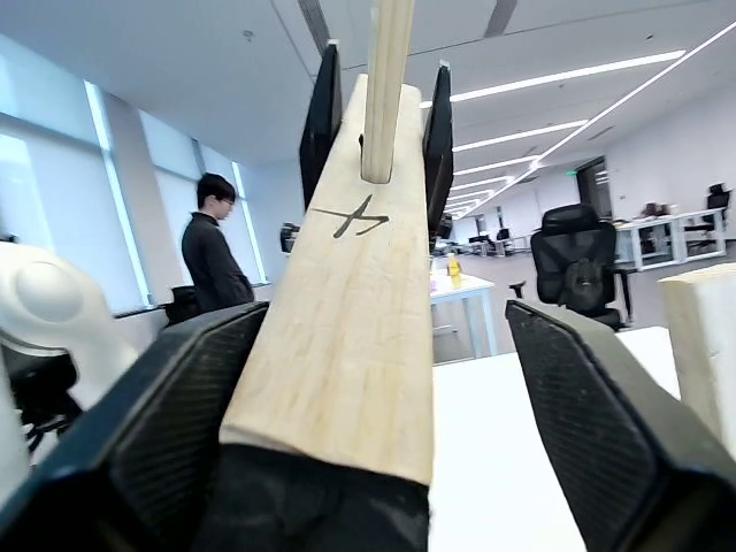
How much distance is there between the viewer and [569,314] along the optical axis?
8.0 centimetres

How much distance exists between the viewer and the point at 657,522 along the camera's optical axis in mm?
48

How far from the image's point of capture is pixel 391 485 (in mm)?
60

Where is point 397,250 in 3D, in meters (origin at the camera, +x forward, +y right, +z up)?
(0.099, 0.004, 0.012)

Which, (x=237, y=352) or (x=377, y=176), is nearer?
(x=237, y=352)

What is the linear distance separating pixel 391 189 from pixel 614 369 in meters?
0.083

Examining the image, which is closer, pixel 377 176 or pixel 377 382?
pixel 377 382

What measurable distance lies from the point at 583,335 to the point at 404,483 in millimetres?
44

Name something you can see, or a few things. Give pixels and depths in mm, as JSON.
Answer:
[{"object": "leg", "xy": [344, 311], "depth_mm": 82}]

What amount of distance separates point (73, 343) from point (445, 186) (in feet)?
0.919

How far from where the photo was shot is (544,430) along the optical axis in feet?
0.264

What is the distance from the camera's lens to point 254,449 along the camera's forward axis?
0.062 meters

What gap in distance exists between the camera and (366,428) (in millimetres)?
65

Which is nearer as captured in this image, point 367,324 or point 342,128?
point 367,324

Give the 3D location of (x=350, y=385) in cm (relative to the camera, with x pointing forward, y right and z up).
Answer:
(7.0, -0.6, -1.9)

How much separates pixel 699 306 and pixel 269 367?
15.8 centimetres

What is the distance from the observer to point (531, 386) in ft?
0.286

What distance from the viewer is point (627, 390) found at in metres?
0.056
